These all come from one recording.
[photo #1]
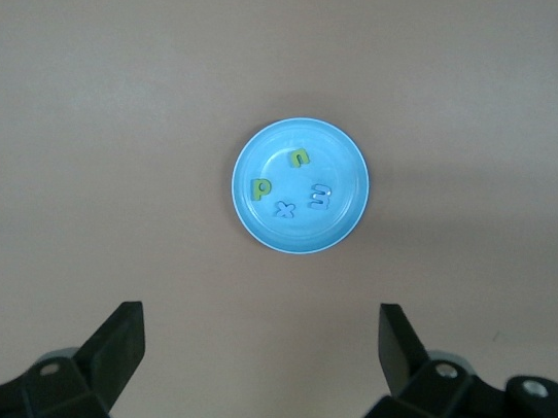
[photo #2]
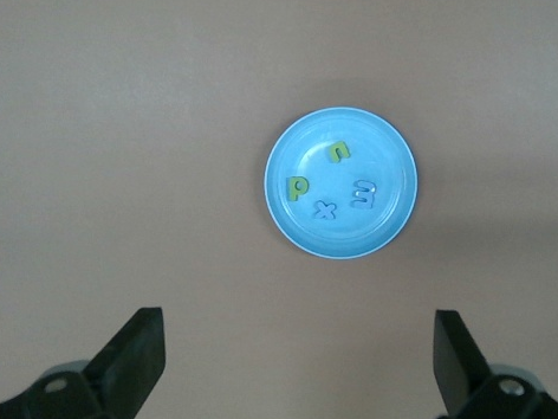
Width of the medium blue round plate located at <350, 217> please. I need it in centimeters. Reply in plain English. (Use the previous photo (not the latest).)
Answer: It's about 19.9 cm across.
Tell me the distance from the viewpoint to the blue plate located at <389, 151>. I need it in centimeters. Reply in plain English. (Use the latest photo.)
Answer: It's 61.3 cm away.
